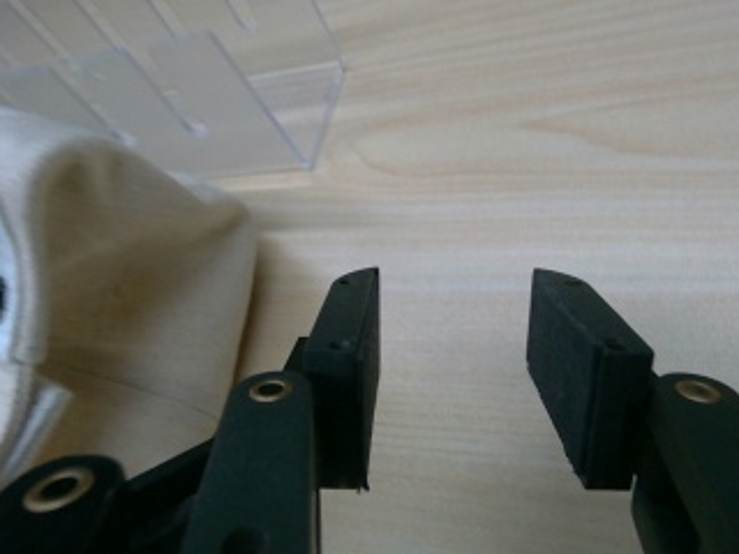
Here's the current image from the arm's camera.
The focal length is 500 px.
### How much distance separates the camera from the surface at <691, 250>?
roughly 13.8 centimetres

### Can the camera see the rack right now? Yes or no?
yes

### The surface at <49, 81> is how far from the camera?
roughly 20.3 centimetres

